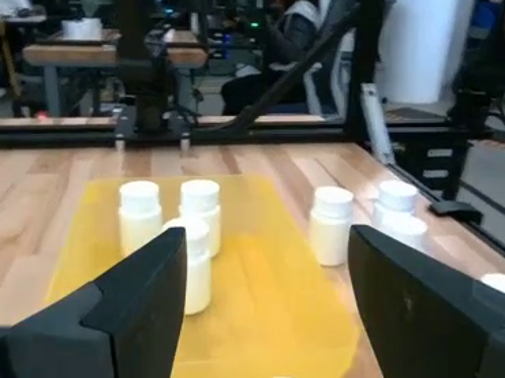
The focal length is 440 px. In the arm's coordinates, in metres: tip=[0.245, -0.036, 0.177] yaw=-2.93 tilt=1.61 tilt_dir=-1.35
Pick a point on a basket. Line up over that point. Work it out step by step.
Basket: at (229, 317)
Spot straight below the gripper: below the picture
Offset right in the picture ≈ -0.008 m
Offset up in the picture ≈ 0.206 m
Picture right, in the arm's axes = (cos(yaw), sin(yaw)) = (cos(-2.93), sin(-2.93)) = (-0.978, -0.210)
Picture up, in the arm's axes = (-sin(yaw), cos(yaw)) = (0.210, -0.978)
Move = offset right · picture right + offset up · picture up = -0.008 · (-0.978, -0.210) + 0.206 · (0.210, -0.978) = (0.051, -0.200) m
New position = tip + move = (0.245, -0.036) + (0.051, -0.200) = (0.296, -0.236) m
Length of the move = √(0.051² + (-0.200)²) = 0.206 m
Lined up before the move (within 0.02 m)? 0.206 ≥ 0.02, so no
